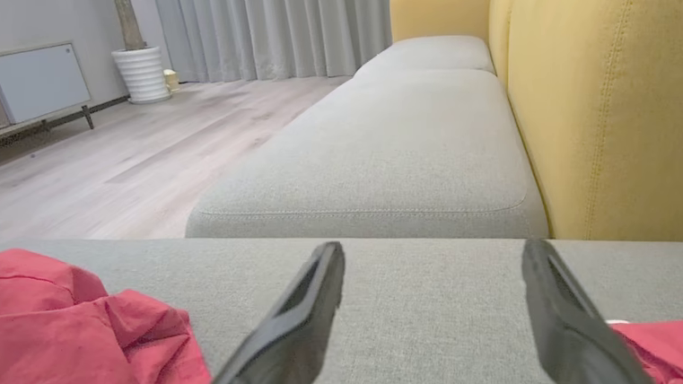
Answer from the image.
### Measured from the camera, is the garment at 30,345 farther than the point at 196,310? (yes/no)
No

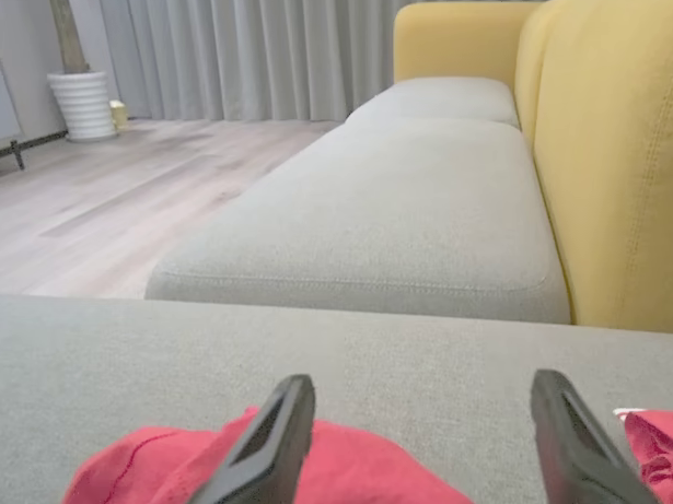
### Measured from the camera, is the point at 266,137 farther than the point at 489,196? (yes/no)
Yes

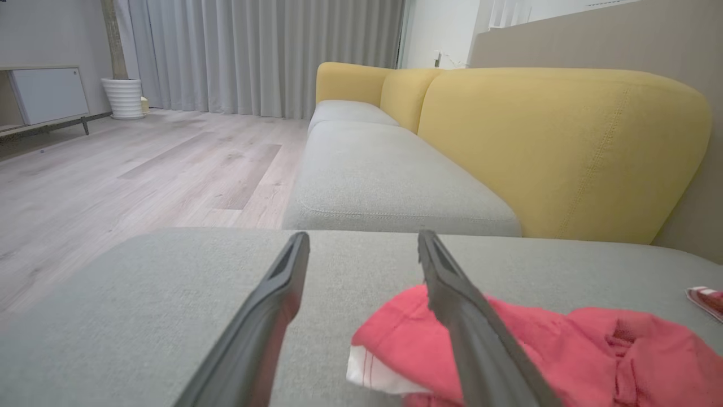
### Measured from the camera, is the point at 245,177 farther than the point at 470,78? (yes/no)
Yes

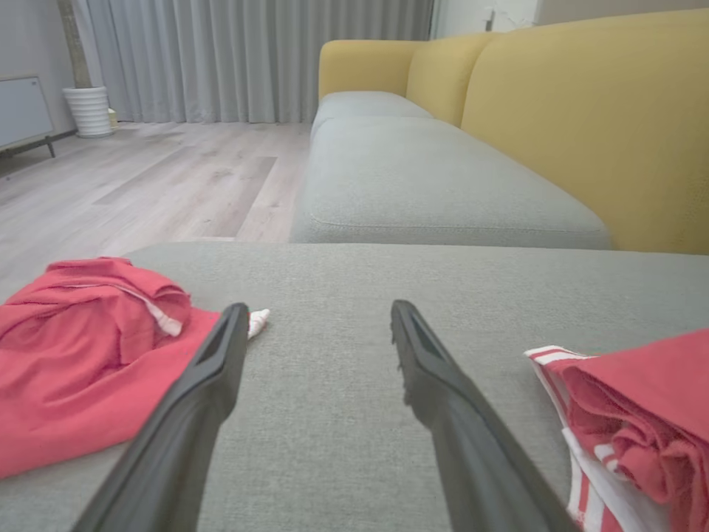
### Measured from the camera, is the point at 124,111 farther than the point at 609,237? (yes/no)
Yes

